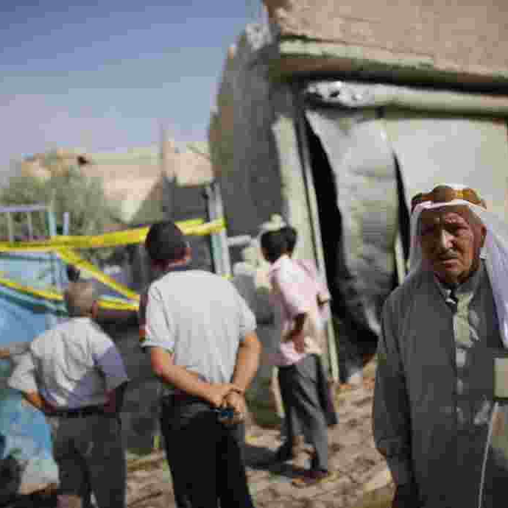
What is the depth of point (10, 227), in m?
3.538
